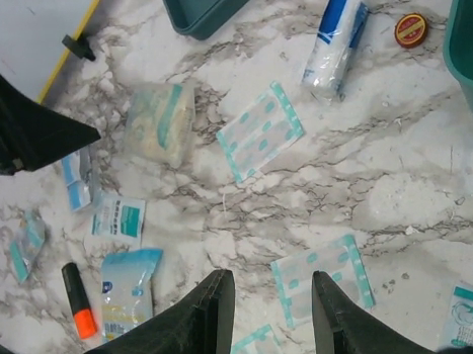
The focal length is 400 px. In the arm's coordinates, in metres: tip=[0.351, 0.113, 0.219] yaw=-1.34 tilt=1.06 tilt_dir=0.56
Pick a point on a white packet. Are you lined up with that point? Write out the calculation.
White packet: pixel (117, 219)
Going straight down, the gripper lands at: (406, 270)
Gap right in the picture ≈ -0.355 m
Gap up in the picture ≈ 0.068 m
Picture right, in the arm's axes = (cos(yaw), sin(yaw)) = (cos(-1.34), sin(-1.34)) = (0.229, -0.973)
Picture up, in the arm's axes = (-sin(yaw), cos(yaw)) = (0.973, 0.229)
Move = gap right × picture right + gap up × picture up = -0.355 × (0.229, -0.973) + 0.068 × (0.973, 0.229) = (-0.015, 0.361) m
New position = tip + move = (0.351, 0.113) + (-0.015, 0.361) = (0.336, 0.474) m
Distance to move = √((-0.015)² + 0.361²) = 0.361 m
Lined up (within 0.02 m)? 0.361 ≥ 0.02, so no
